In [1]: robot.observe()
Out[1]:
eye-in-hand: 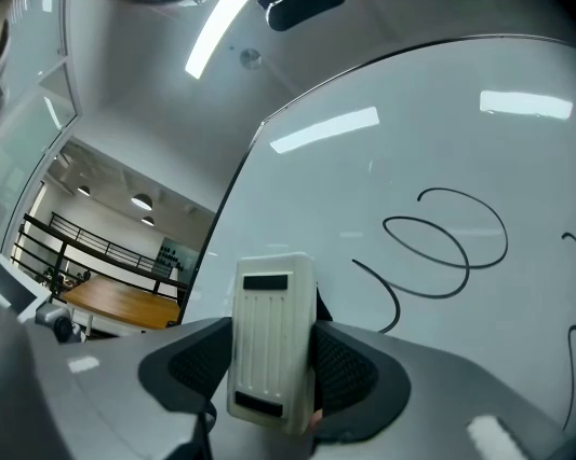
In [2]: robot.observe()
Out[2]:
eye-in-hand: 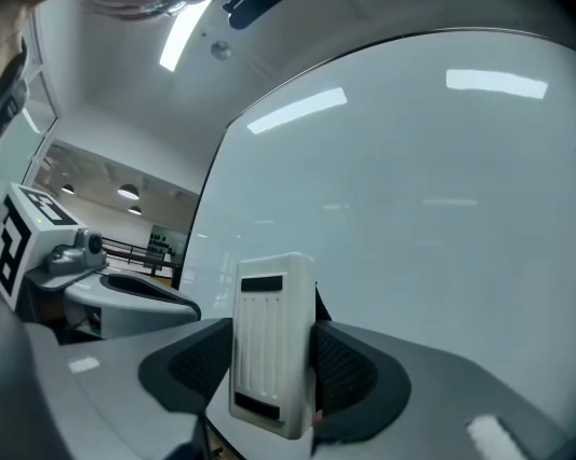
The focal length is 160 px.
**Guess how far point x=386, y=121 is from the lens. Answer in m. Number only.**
0.2

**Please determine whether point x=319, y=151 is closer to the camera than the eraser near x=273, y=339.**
No.

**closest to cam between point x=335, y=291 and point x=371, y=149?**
point x=335, y=291

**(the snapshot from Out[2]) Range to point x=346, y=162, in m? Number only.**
0.2

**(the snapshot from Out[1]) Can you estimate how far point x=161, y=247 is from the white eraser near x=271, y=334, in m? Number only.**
6.2

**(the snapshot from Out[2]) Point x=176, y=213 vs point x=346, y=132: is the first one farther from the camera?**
Yes.

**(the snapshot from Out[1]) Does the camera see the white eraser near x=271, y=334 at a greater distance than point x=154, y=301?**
No.

